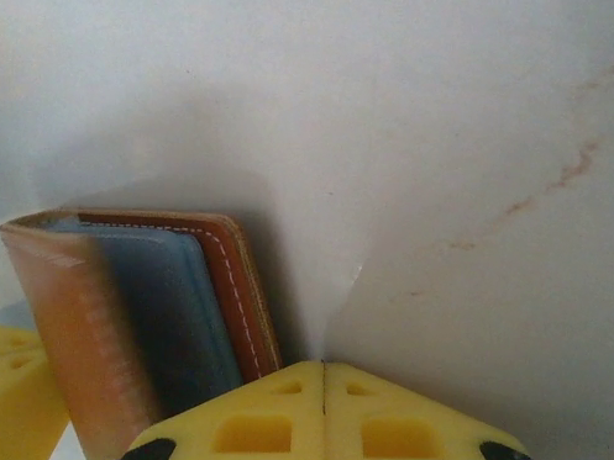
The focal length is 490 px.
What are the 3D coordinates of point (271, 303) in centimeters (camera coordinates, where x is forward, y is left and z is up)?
(9.6, 0.7, -1.4)

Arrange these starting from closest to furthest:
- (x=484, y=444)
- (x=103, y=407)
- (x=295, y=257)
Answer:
(x=484, y=444), (x=295, y=257), (x=103, y=407)

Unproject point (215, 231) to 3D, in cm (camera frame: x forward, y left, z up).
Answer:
(8.4, 1.6, 0.0)

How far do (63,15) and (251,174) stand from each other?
0.178ft

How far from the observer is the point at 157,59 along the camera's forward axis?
0.088 metres

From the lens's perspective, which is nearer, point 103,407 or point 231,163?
point 231,163

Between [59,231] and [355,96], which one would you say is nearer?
[355,96]

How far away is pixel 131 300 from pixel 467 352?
0.200 feet

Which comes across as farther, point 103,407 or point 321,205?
point 103,407

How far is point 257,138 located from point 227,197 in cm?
1.5

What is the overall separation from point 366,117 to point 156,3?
0.044 meters

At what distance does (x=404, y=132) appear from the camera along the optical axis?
0.067 meters

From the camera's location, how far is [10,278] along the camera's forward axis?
16.4 cm

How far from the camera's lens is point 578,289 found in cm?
6.2

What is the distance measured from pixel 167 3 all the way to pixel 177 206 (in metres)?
0.039

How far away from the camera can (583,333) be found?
6.3 centimetres

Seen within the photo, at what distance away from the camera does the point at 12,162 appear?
13.4cm

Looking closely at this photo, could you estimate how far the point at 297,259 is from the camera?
87 millimetres

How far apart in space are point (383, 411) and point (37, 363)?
0.101 meters

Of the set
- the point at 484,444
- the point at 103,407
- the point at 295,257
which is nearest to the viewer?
the point at 484,444

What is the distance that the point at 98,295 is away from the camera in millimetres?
94

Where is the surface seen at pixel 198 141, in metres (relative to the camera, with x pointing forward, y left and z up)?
(0.090, 0.020, 0.017)

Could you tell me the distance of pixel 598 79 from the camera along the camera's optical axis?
52 mm
